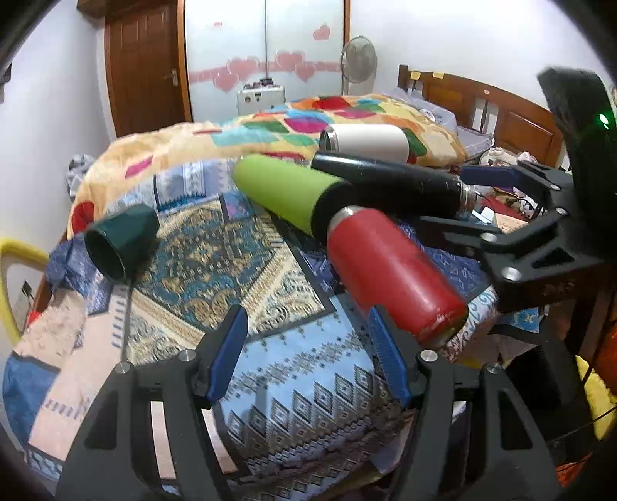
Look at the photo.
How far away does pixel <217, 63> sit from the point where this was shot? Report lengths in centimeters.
141.1cm
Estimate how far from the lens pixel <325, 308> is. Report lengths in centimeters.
18.0cm
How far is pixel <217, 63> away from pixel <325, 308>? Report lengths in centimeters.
215.6cm
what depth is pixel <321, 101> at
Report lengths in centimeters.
100.0cm
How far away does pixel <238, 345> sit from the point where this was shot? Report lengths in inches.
3.8in
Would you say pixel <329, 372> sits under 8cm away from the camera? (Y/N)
N
